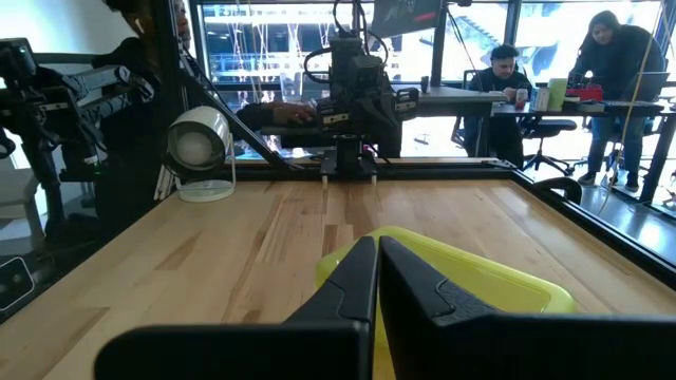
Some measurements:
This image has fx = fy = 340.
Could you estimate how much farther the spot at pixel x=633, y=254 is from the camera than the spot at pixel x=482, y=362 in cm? The range offset of the spot at pixel x=633, y=254 beyond the spot at pixel x=482, y=362 is 40 cm.
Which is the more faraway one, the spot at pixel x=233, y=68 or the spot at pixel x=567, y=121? Of the spot at pixel x=233, y=68 and the spot at pixel x=567, y=121, the one sitting further away is the spot at pixel x=233, y=68.
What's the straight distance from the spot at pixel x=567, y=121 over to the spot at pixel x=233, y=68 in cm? The 3D distance between the spot at pixel x=567, y=121 and the spot at pixel x=233, y=68 comes to 300 cm.
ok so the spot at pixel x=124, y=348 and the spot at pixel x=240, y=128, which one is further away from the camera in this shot Between the spot at pixel x=124, y=348 and the spot at pixel x=240, y=128, the greater distance from the camera belongs to the spot at pixel x=240, y=128.
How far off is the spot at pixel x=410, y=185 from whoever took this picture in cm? From the viewpoint of this photo, the spot at pixel x=410, y=185 is 73 cm away.
